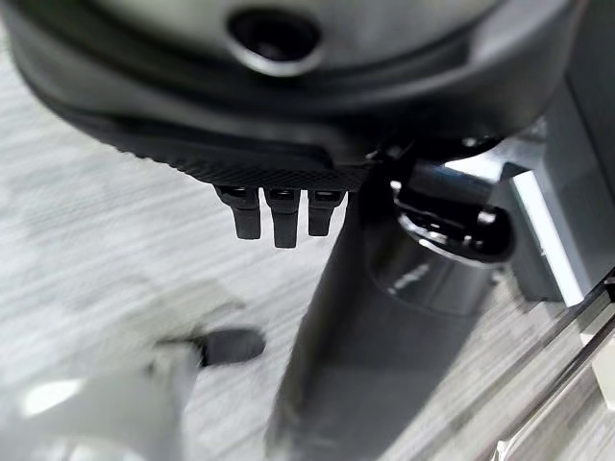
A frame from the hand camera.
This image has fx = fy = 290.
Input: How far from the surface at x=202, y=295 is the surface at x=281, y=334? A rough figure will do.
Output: Approximately 18 cm
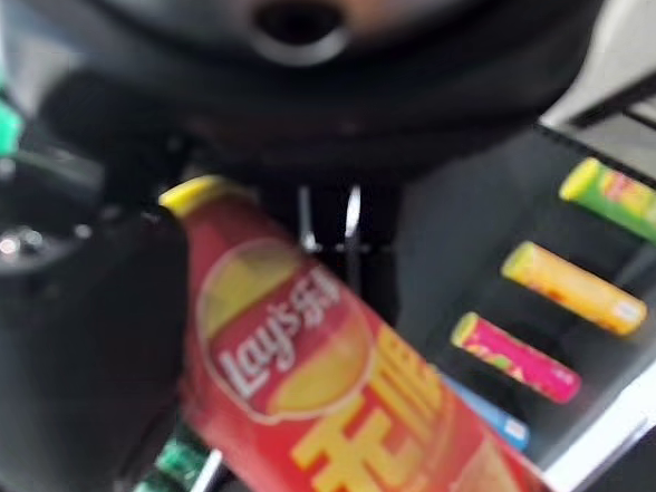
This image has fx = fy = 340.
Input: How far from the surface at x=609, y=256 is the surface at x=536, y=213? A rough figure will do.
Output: Approximately 14 cm
